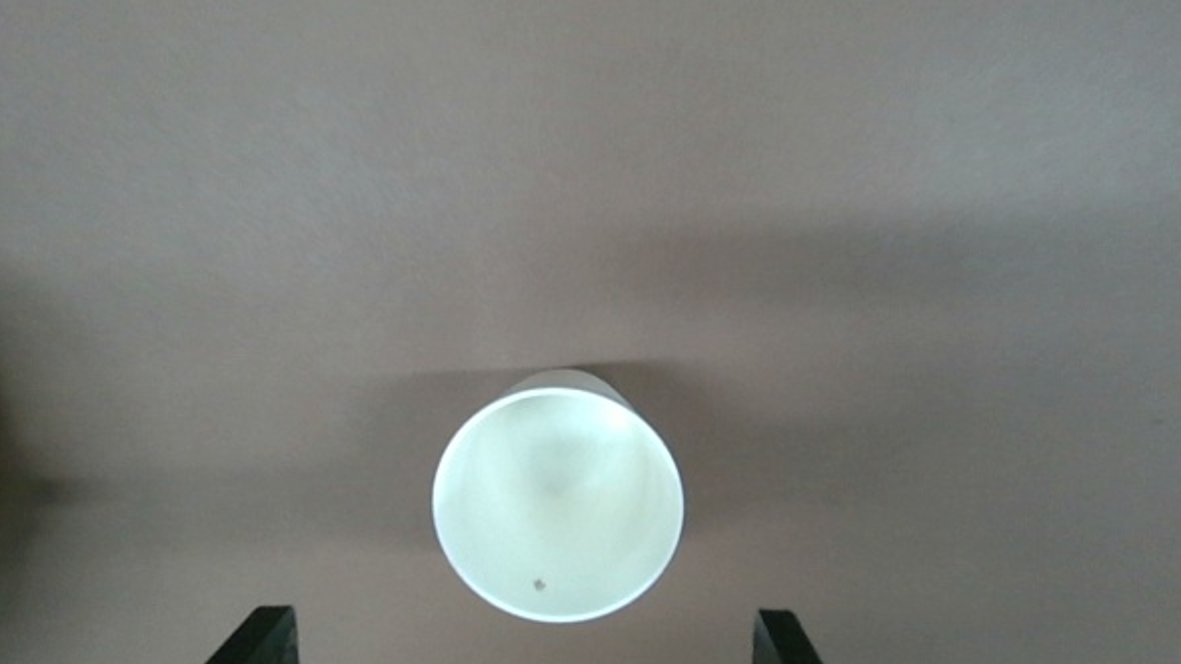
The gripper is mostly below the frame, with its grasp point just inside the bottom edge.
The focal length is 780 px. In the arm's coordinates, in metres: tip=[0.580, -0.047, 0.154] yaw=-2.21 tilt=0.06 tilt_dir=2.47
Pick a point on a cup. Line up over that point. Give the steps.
Cup: at (556, 481)
Spot straight below the gripper: (549, 456)
Gap right in the image ~ 0.002 m
Gap up in the image ~ -0.010 m
Image right, in the arm's axes = (cos(yaw), sin(yaw)) = (cos(-2.21), sin(-2.21)) = (-0.597, -0.803)
Image up, in the arm's axes = (-sin(yaw), cos(yaw)) = (0.803, -0.597)
Move = gap right * image right + gap up * image up = 0.002 * (-0.597, -0.803) + (-0.010) * (0.803, -0.597) = (-0.009, 0.004) m
Target = tip + move = (0.580, -0.047) + (-0.009, 0.004) = (0.571, -0.043) m
Distance to move = sqrt((-0.009)**2 + 0.004**2) = 0.010 m
Lined up before moving (within 0.02 m)? 0.010 < 0.02, so yes
